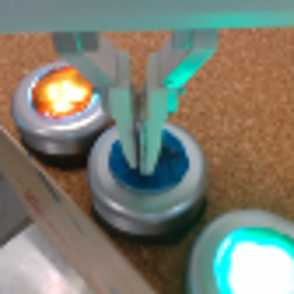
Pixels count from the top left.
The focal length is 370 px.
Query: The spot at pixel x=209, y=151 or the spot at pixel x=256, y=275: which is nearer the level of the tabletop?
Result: spot at pixel x=209, y=151
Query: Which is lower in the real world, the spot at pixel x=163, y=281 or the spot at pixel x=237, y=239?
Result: spot at pixel x=163, y=281
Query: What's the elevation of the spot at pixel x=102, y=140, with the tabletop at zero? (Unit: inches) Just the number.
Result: 1.5
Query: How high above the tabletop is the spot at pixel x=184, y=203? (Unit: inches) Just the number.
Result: 1.3
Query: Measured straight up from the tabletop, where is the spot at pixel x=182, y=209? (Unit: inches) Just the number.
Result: 1.2
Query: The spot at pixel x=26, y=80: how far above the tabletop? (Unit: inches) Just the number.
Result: 1.5
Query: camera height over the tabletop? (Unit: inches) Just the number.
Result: 8.3
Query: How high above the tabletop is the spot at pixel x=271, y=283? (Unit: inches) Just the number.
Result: 1.6
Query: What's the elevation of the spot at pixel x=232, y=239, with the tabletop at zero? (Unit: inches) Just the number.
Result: 1.6
